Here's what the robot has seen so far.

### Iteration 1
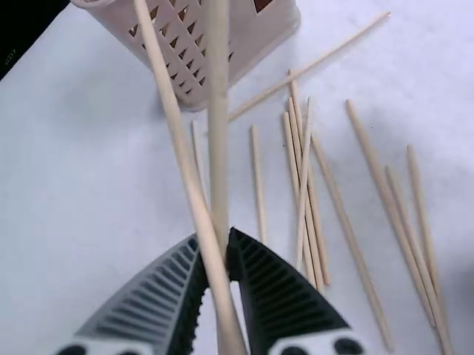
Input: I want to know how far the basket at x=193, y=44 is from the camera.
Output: The scene depth at the basket at x=193, y=44 is 9.9 in.
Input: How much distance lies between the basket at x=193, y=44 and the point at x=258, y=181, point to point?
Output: The distance separating the basket at x=193, y=44 and the point at x=258, y=181 is roughly 5.1 in.
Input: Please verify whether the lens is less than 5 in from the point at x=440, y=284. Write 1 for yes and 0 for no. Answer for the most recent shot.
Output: 0

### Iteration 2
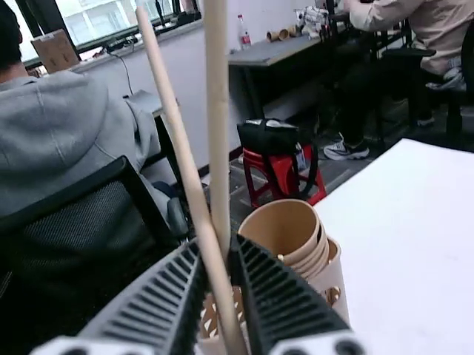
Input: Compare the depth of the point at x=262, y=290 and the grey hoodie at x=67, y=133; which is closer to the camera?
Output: In this photo, of the point at x=262, y=290 and the grey hoodie at x=67, y=133, the one closer to the camera is the point at x=262, y=290.
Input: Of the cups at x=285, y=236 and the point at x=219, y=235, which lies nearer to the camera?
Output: Between the cups at x=285, y=236 and the point at x=219, y=235, the lens is nearest to the point at x=219, y=235.
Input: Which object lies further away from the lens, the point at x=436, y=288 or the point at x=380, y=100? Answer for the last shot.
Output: From the camera's viewpoint, the farther of the point at x=436, y=288 and the point at x=380, y=100 is the point at x=380, y=100.
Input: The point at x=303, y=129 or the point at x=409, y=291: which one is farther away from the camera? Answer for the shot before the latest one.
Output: Of the pair the point at x=303, y=129 and the point at x=409, y=291, the one farther out is the point at x=303, y=129.
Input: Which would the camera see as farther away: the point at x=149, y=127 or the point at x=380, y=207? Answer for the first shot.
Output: Ranking the point at x=149, y=127 and the point at x=380, y=207 by depth, the farther comes out as the point at x=149, y=127.
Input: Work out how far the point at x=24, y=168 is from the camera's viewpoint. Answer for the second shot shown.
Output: Relative to the camera, the point at x=24, y=168 sits at a depth of 26.3 in.
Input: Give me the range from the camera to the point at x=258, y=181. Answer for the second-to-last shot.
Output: Along the camera's viewing axis, the point at x=258, y=181 is 12.1 in out.
